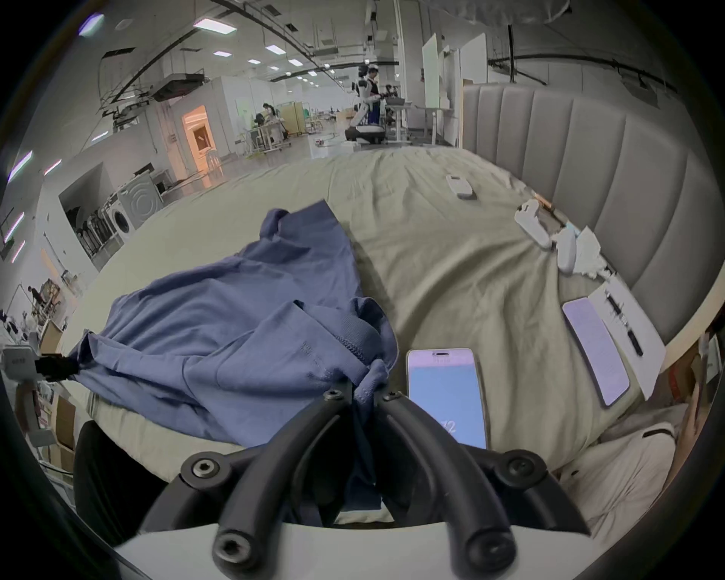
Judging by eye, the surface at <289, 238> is 33cm from the camera.
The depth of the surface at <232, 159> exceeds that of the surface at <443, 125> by 189cm.
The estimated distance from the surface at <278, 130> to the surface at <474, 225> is 664cm.
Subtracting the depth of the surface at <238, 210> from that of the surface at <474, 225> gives -17cm.
